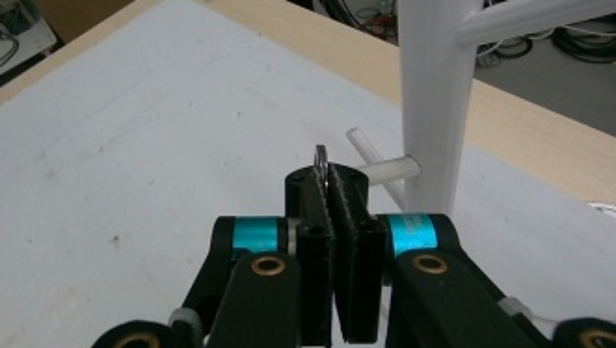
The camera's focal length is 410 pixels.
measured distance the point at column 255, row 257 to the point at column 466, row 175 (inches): 10
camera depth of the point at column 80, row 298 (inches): 12
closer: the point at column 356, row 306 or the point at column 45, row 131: point at column 356, row 306
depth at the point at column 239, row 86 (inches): 16
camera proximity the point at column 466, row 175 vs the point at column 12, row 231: point at column 466, row 175
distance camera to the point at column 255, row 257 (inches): 3
